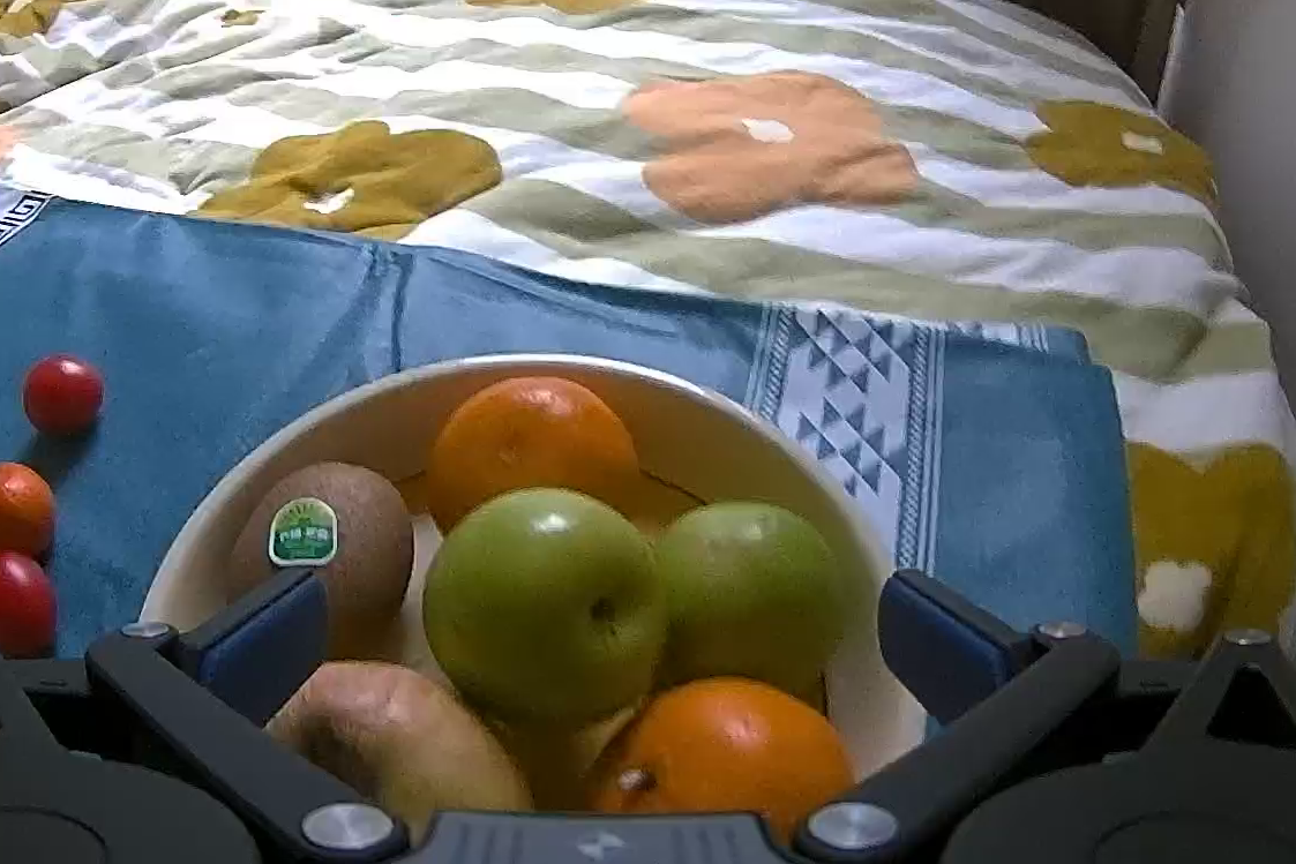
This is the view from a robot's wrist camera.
Prompt: Distance of the bowl at pixel (703, 448) relative to the large smooth green apple at pixel (542, 593)?
A) 0.10 m B) 0.05 m
Response: A

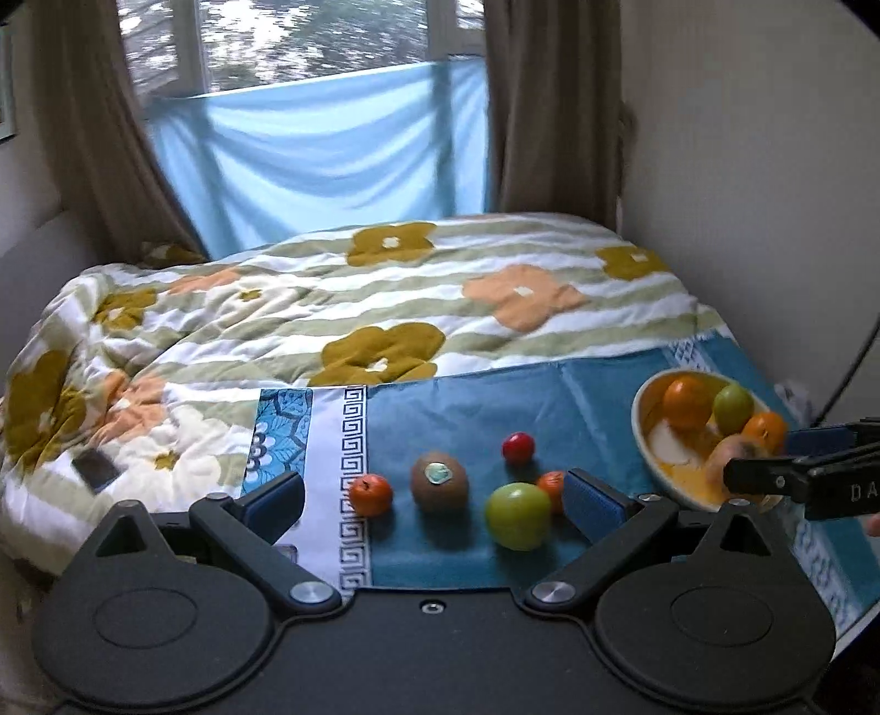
Prompt: Distance of the blue cloth at pixel (276, 162) relative to the brown kiwi at pixel (438, 480)?
A) 0.81 m B) 2.80 m C) 1.50 m
Response: C

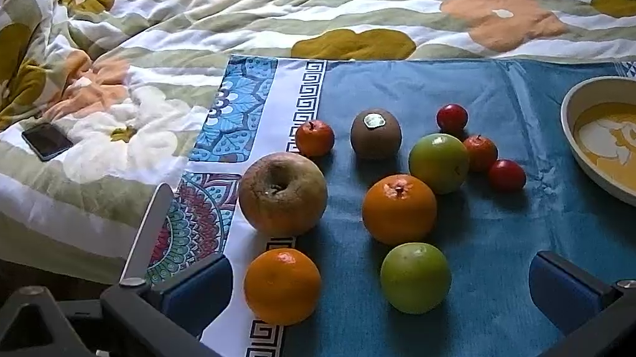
Prompt: Distance of the small red fruit at pixel (508, 176) relative to the dark phone at pixel (45, 137)?
A) 2.05 m B) 3.13 m C) 1.35 m D) 0.88 m
Response: D

